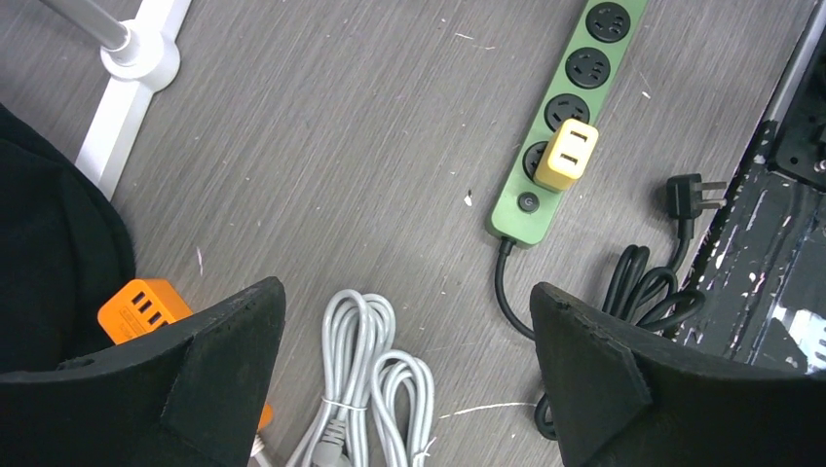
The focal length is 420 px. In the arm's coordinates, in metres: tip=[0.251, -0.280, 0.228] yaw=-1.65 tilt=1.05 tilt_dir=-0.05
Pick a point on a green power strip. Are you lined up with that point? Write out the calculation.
Green power strip: pixel (526, 206)
Spot straight below the gripper: (424, 299)
Offset right in the image ≈ 0.082 m
Offset up in the image ≈ 0.071 m
Image right, in the arm's axes = (cos(yaw), sin(yaw)) = (cos(-1.65), sin(-1.65)) = (-0.079, -0.997)
Image up, in the arm's axes = (-sin(yaw), cos(yaw)) = (0.997, -0.079)
Move = offset right * image right + offset up * image up = 0.082 * (-0.079, -0.997) + 0.071 * (0.997, -0.079) = (0.064, -0.087) m
Goal = tip + move = (0.251, -0.280) + (0.064, -0.087) = (0.315, -0.367) m
Length of the move = sqrt(0.064^2 + (-0.087)^2) = 0.108 m
Lined up (within 0.02 m)? 0.108 >= 0.02, so no
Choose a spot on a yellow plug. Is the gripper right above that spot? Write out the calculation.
Yellow plug: pixel (569, 150)
Spot straight below the gripper: (424, 299)
Offset right in the image ≈ 0.103 m
Offset up in the image ≈ 0.098 m
Image right, in the arm's axes = (cos(yaw), sin(yaw)) = (cos(-1.65), sin(-1.65)) = (-0.079, -0.997)
Image up, in the arm's axes = (-sin(yaw), cos(yaw)) = (0.997, -0.079)
Move = offset right * image right + offset up * image up = 0.103 * (-0.079, -0.997) + 0.098 * (0.997, -0.079) = (0.090, -0.110) m
Goal = tip + move = (0.251, -0.280) + (0.090, -0.110) = (0.341, -0.390) m
Length of the move = sqrt(0.090^2 + (-0.110)^2) = 0.142 m
Lined up (within 0.02 m)? 0.142 >= 0.02, so no
